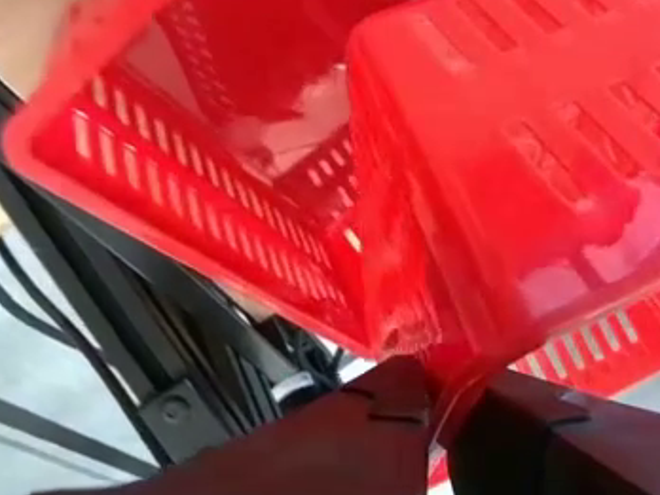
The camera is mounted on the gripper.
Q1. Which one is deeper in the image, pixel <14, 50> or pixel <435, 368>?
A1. pixel <14, 50>

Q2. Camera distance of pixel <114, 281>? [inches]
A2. 7.7

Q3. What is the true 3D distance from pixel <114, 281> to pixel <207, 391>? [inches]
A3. 1.9

